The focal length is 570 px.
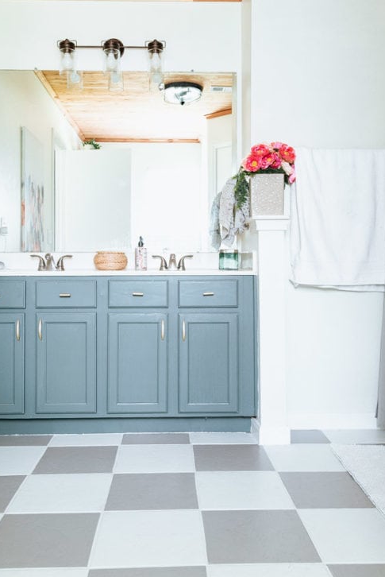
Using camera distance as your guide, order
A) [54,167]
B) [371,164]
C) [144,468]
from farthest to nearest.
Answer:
[54,167]
[371,164]
[144,468]

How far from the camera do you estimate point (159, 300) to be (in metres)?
3.04

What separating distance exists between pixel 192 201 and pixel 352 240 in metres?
1.05

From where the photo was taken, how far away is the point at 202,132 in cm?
358

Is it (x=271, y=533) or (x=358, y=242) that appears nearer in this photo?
(x=271, y=533)

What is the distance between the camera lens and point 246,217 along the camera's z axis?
3.22 meters

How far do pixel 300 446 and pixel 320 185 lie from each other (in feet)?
4.41

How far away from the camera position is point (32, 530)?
193 cm

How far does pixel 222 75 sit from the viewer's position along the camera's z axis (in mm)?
3551

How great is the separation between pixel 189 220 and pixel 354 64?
1320mm

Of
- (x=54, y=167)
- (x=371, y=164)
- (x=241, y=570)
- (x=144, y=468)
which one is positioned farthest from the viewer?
(x=54, y=167)

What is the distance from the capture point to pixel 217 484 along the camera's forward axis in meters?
2.34

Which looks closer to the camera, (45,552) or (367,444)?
(45,552)

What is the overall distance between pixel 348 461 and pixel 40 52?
2.93 metres

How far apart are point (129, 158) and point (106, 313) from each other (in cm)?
109

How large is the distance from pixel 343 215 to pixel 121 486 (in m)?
1.76

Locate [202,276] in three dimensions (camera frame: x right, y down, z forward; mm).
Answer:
(51, -67, 3034)

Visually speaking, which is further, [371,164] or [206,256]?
[206,256]

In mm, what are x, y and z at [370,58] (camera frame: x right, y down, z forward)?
(991, -1281, 3098)

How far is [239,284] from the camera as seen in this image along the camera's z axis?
10.0ft

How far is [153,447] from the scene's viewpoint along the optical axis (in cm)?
284

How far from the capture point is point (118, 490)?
2.28 m

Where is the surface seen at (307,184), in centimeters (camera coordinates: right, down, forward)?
(61, -55, 301)
